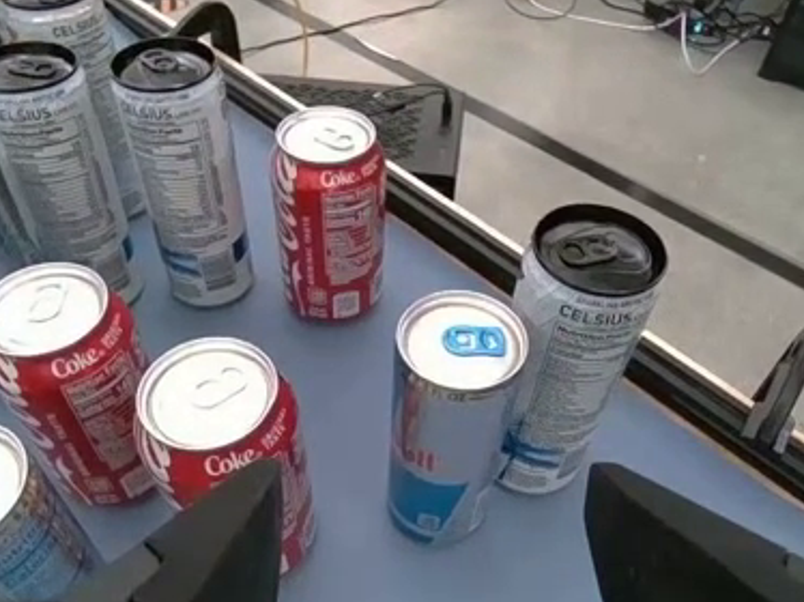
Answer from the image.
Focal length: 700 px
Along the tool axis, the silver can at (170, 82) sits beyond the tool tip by 28.4 cm.
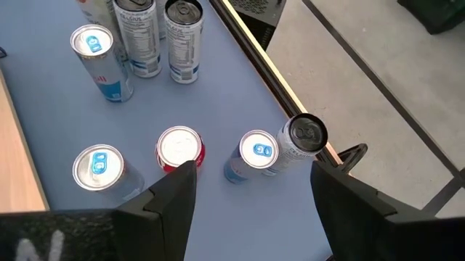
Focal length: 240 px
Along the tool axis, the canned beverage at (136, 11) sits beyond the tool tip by 26.0 cm.
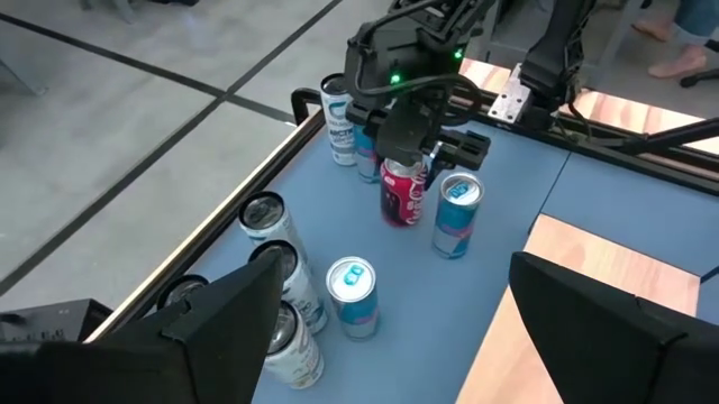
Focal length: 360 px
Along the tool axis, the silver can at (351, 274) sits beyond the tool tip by 23.8 cm.
